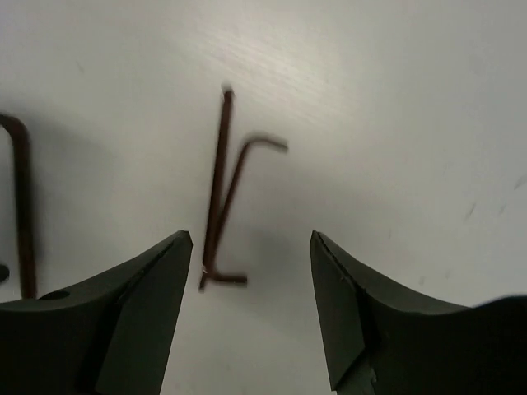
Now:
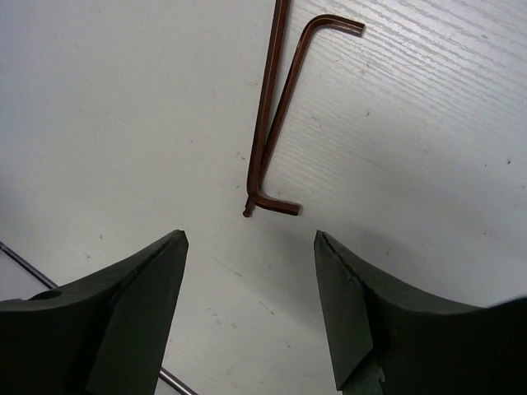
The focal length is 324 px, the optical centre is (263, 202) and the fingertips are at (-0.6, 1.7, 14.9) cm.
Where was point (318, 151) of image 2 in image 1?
[258, 234]
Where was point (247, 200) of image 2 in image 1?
[200, 276]
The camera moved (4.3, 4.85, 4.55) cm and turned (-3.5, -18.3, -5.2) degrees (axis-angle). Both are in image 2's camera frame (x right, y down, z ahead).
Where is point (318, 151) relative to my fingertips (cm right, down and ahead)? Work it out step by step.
Match in image 1: (258, 234)
Lens distortion: small
With the camera's turn undone = (258, 234) rotated by (3.5, 18.3, 5.2) degrees = (362, 219)
Disparity in y = 219 - 151 = 68 px
Pixels from centre = 219 - 202 = 17 px
Depth = (focal length · move down - pixels from centre · move ahead) / disparity = (324 · 4.85 - 17 · 4.55) / 68 = (1571.4 - 77.35) / 68 = 1494.05 / 68 = 22.0 cm
Right of the camera = (x - centre x) · depth / focal length = (318 - 263) · 22.0 / 324 = 3.7 cm
Down from the camera = (y - centre y) · depth / focal length = (151 - 202) · 22.0 / 324 = -3.5 cm
From the fingertips = (right, down, depth) - fingertips = (3.7, -3.5, 22.0) - (-0.6, 1.7, 14.9) = (4.3, -5.2, 7.1) cm
If I closed now, would that point be between the fingertips? no
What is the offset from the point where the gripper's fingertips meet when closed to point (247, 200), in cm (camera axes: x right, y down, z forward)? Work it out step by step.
Match in image 1: (200, 276)
Lens distortion: small
With the camera's turn undone = (200, 276) rotated by (3.5, 18.3, 5.2) degrees = (299, 253)
Disparity in y = 253 - 200 = 53 px
Pixels from centre = 253 - 202 = 51 px
Depth = (focal length · move down - pixels from centre · move ahead) / disparity = (324 · 4.85 - 51 · 4.55) / 53 = (1571.4 - 232.05) / 53 = 1339.35 / 53 = 25.3 cm
Right of the camera = (x - centre x) · depth / focal length = (247 - 263) · 25.3 / 324 = -1.2 cm
Down from the camera = (y - centre y) · depth / focal length = (200 - 202) · 25.3 / 324 = -0.2 cm
From the fingertips = (right, down, depth) - fingertips = (-1.2, -0.2, 25.3) - (-0.6, 1.7, 14.9) = (-0.6, -1.9, 10.4) cm
If I closed now, would that point be between the fingertips? no
